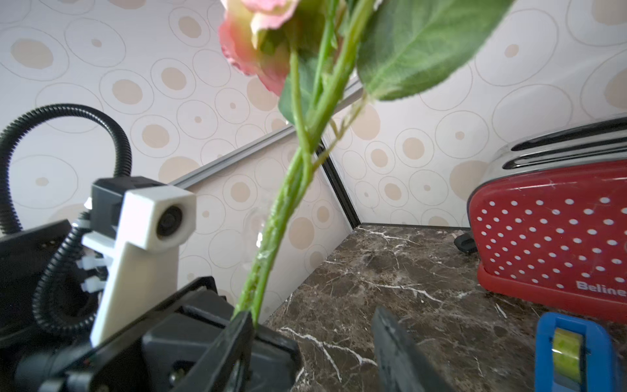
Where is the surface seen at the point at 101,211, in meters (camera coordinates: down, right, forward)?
(0.009, -0.118, 0.122)

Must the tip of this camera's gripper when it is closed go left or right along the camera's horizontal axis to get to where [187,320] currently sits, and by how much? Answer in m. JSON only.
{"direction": "left", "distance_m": 0.074}

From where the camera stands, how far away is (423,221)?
66.5 cm

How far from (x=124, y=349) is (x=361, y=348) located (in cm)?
40.0

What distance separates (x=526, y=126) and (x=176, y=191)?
22.02 inches

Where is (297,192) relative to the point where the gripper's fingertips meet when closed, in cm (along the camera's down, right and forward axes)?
(-5.2, -0.8, 0.8)

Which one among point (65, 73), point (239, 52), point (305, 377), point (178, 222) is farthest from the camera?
point (65, 73)

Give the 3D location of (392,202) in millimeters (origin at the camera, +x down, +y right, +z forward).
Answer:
(23, 262, 718)

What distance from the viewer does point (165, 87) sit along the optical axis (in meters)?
0.58

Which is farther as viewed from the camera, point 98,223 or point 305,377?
point 305,377

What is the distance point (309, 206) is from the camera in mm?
806

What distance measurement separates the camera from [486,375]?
0.944ft

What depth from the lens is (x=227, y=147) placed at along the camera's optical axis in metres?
0.66

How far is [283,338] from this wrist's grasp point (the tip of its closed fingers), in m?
0.04

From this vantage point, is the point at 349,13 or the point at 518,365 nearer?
the point at 349,13

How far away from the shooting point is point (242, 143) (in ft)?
2.23

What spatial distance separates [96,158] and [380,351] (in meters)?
0.68

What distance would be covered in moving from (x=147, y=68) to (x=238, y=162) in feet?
1.01

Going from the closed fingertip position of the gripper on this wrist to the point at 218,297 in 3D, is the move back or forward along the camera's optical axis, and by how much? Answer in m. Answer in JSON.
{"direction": "forward", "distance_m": 0.057}

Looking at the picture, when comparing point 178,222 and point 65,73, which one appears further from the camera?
point 65,73

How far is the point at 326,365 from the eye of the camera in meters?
0.41

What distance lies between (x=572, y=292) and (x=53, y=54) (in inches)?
39.31

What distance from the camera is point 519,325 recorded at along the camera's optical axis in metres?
0.32

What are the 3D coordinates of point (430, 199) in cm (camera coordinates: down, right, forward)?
(1.2, 33.0, 61.4)

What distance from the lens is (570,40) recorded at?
32.3cm

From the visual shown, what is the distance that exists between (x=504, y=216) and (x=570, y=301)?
12.7cm

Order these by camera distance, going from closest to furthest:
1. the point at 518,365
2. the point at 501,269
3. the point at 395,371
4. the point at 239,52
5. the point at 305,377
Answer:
the point at 395,371
the point at 239,52
the point at 518,365
the point at 501,269
the point at 305,377
